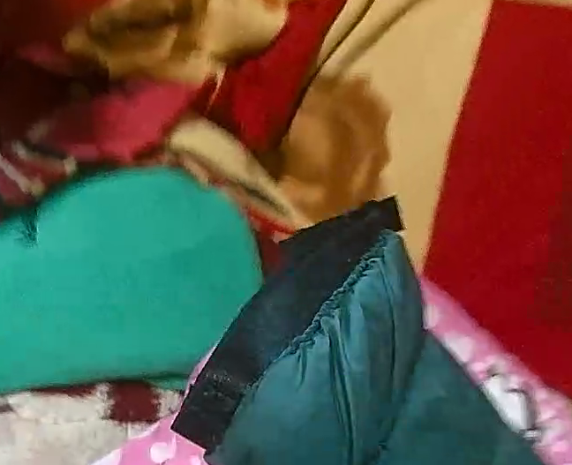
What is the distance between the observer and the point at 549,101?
1.030 ft

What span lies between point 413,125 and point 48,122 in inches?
9.28

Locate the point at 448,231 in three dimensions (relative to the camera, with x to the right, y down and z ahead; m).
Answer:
(0.100, -0.003, 0.329)

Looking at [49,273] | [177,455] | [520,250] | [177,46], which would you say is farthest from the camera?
[177,46]

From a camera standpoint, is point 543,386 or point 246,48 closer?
point 543,386

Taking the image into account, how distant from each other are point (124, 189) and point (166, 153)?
3.7cm

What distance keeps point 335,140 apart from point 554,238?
159 mm

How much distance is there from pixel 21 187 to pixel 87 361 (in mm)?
113

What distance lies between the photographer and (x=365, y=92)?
369mm

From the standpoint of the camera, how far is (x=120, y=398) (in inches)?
8.71

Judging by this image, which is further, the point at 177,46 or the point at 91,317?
the point at 177,46

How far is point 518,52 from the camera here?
0.328 m

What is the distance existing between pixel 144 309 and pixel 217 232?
0.065m

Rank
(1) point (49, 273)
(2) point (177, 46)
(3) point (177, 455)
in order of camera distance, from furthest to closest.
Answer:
1. (2) point (177, 46)
2. (1) point (49, 273)
3. (3) point (177, 455)

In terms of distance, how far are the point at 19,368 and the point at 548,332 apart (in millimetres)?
280

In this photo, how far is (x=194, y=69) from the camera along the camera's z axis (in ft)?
1.198

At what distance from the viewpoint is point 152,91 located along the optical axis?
1.092 ft

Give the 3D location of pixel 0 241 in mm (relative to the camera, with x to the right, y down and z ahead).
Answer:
(-144, -2, 251)

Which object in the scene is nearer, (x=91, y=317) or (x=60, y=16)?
(x=91, y=317)

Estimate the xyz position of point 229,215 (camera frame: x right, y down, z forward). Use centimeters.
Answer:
(-3.1, -1.0, 30.0)

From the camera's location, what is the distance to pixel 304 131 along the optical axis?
15.23 inches

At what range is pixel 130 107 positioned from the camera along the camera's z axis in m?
0.324

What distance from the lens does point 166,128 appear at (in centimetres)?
31.7
